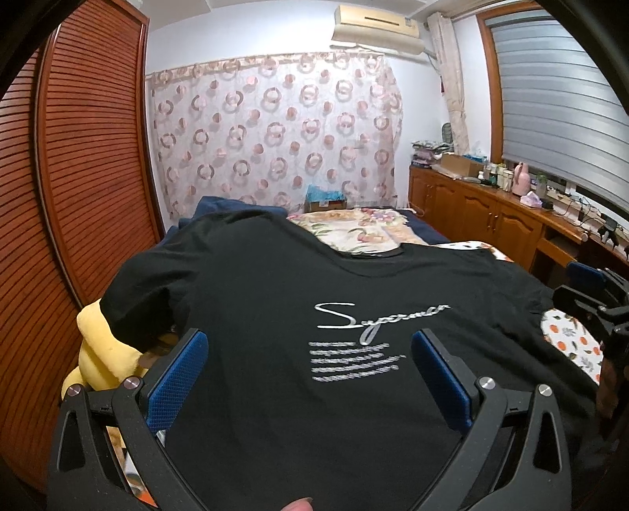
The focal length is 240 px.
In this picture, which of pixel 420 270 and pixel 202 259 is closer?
pixel 202 259

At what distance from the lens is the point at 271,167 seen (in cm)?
184.6

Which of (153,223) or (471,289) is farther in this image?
(153,223)

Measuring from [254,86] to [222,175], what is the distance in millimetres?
782

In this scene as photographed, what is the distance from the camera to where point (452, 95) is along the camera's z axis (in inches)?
55.33

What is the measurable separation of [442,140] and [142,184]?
238.8 centimetres

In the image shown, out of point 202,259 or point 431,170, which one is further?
point 431,170

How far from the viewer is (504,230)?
3.502ft

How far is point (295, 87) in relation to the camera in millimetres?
1552

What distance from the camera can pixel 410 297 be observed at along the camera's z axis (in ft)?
1.08

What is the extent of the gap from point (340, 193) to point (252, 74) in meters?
1.25

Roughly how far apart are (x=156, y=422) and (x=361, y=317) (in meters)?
0.27

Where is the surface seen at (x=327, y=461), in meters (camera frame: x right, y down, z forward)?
(0.015, 0.160, 0.151)

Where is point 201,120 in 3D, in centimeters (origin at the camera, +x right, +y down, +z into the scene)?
(-84.3, -113.2, 154.5)

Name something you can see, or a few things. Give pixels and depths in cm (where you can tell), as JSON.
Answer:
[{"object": "slatted wooden wardrobe", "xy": [79, 157]}, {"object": "wooden cabinet", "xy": [491, 208], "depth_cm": 114.3}, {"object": "orange-print sheet", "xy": [570, 342]}, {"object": "yellow plush toy", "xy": [98, 354]}, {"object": "black T-shirt", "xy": [275, 283], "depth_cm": 29.0}]

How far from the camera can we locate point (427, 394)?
204 millimetres

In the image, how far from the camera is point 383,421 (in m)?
0.18

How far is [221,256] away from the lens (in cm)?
27.0
